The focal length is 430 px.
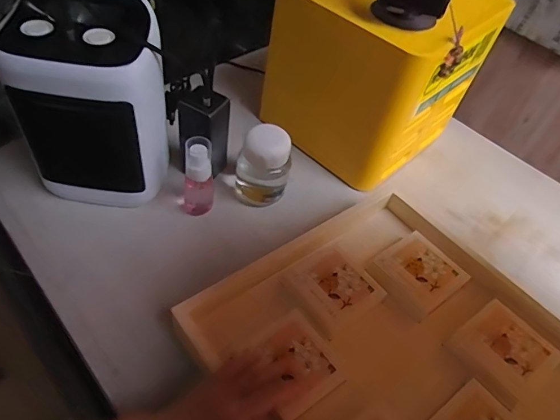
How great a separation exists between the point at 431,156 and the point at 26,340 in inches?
47.79

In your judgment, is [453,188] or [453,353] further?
[453,188]

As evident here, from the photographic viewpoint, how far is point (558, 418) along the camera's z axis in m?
0.43

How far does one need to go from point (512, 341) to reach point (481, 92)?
150.4 cm

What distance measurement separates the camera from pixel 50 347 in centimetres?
124.8

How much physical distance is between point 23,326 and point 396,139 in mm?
1192

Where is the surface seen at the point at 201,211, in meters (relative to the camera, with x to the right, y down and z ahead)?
(-0.112, 0.003, 0.610)

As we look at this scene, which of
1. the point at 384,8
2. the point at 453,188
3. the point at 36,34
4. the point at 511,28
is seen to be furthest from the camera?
the point at 511,28

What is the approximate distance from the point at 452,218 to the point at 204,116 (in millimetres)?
399

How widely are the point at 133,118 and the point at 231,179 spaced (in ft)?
0.70

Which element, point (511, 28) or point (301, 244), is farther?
point (511, 28)

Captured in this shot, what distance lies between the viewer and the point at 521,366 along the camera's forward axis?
45.9cm

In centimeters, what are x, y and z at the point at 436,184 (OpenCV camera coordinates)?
(24.7, -3.9, 70.6)

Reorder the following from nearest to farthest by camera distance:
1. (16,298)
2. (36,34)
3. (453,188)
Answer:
(36,34) < (453,188) < (16,298)

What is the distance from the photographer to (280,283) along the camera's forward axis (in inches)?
19.80

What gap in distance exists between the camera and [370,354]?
0.45 metres

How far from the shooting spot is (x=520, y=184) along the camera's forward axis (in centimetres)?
74.2

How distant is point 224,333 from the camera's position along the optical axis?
0.47 metres

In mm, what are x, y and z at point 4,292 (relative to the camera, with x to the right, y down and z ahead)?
(-791, 237, 1173)

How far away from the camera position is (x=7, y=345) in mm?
1193

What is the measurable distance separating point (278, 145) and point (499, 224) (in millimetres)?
366

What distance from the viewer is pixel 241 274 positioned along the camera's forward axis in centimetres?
49.1

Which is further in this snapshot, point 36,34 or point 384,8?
point 384,8
